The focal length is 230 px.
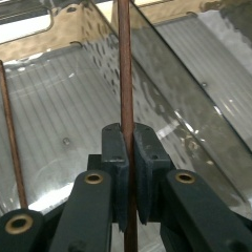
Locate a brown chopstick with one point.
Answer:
(126, 67)

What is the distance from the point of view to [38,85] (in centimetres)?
25.5

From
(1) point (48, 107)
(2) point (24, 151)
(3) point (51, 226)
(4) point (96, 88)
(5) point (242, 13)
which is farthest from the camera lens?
(5) point (242, 13)

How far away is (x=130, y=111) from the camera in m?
0.106

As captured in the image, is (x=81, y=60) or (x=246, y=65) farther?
(x=246, y=65)

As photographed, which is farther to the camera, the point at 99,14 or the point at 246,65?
the point at 246,65

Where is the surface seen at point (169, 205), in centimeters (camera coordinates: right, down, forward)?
(1.3, 2.4, 7.2)

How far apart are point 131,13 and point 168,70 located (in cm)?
7.7

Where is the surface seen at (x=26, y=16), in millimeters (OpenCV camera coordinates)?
(-105, -116, 232)

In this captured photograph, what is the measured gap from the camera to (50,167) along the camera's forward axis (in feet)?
0.700

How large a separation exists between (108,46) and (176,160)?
13.0 cm

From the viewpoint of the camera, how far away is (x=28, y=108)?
9.40 inches

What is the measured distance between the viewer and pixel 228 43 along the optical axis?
334 millimetres

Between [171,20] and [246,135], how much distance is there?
20.0 centimetres

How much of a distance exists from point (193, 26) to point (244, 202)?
0.282 m

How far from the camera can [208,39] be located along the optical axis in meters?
0.340

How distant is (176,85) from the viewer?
0.719 ft

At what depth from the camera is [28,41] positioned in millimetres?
258
